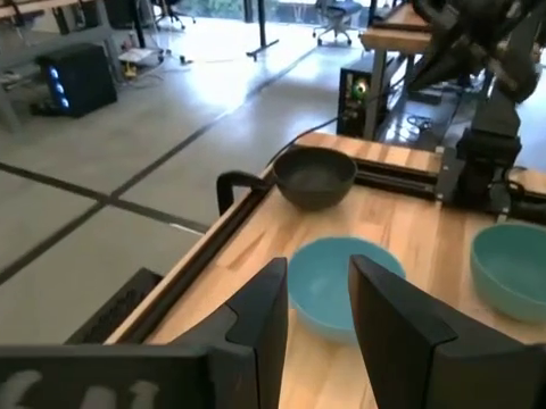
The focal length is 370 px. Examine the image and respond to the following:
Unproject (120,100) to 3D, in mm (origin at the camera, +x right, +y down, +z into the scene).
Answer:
(-1475, -1004, 3588)

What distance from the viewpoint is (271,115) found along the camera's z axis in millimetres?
3156

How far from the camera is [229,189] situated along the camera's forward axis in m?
0.72

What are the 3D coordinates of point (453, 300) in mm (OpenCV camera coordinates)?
(251, 134, 504)

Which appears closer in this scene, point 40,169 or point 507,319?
point 507,319

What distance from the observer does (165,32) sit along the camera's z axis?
546.0 centimetres

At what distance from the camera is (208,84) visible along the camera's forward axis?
12.571 feet

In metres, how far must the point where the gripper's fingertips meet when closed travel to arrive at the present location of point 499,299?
0.44

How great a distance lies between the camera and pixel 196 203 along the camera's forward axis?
2178 mm

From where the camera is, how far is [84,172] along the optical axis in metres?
2.54

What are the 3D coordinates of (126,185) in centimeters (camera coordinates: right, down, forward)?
(-93.6, -12.0, 238.2)

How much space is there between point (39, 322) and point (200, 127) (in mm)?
1883

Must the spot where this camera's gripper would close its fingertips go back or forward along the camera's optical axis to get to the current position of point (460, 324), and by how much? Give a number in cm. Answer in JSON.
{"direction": "back", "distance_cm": 4.6}

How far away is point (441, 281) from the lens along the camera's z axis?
533 mm

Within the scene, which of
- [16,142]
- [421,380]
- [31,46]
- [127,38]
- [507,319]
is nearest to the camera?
[421,380]

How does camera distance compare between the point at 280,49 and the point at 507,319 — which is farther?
the point at 280,49

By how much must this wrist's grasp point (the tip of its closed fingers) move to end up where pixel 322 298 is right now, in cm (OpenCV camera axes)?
(5.4, 10.6, 38.3)

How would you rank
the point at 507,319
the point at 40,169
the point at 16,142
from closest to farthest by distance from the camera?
1. the point at 507,319
2. the point at 40,169
3. the point at 16,142

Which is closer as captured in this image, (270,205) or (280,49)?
(270,205)

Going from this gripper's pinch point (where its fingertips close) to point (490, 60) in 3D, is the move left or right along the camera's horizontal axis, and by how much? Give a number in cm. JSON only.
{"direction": "right", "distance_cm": 23.5}

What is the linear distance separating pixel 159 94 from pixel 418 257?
3584 millimetres

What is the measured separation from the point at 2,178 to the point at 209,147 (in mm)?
1409

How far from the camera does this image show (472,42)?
0.41 m

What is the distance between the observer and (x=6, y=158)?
277.1 cm

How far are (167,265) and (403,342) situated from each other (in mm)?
1806

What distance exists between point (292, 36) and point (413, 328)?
223.61 inches

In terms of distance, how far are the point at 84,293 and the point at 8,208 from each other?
101.6 cm
